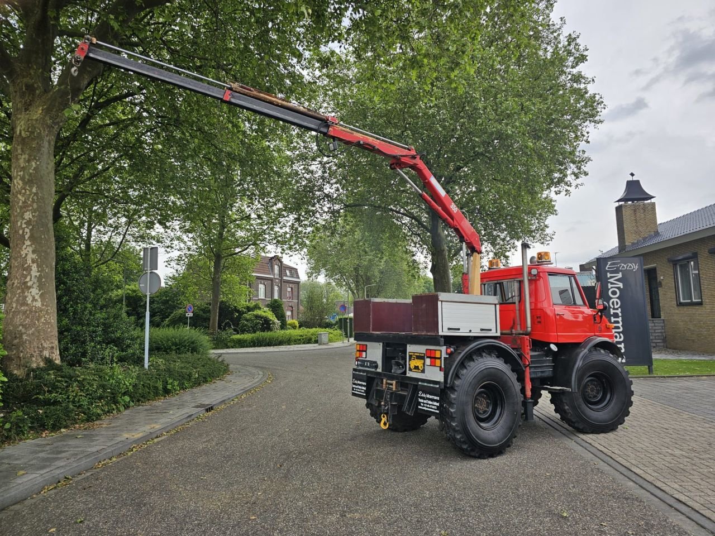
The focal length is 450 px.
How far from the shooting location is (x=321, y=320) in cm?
3622

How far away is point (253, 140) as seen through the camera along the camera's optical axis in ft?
38.8

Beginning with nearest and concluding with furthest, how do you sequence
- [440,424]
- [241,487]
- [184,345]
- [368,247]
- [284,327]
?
1. [241,487]
2. [440,424]
3. [184,345]
4. [368,247]
5. [284,327]

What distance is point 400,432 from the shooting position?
6.29m

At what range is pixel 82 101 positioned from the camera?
11.2 m

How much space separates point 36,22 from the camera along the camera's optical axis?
298 inches

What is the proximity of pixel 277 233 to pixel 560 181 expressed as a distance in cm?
1470

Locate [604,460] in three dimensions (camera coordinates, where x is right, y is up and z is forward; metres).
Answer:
(2.70, -2.10, 4.90)

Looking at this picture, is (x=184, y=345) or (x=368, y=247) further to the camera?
(x=368, y=247)

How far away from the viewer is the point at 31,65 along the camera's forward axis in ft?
25.0

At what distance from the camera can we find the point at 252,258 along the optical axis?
31359 mm

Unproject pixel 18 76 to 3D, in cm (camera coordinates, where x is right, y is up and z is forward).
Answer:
(-578, 328, 768)

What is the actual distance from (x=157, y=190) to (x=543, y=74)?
15429mm

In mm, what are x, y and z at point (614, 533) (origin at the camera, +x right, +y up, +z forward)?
(1839, -1903, 3221)

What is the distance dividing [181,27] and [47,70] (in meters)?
2.45

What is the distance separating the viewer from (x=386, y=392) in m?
5.68

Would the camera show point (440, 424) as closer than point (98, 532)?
No

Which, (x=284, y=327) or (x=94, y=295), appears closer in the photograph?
(x=94, y=295)

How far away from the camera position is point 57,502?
3924 millimetres

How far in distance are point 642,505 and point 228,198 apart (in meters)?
11.7

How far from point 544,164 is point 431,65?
38.7 feet

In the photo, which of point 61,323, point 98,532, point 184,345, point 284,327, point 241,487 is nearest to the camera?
point 98,532

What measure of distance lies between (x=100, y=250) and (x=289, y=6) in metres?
22.9
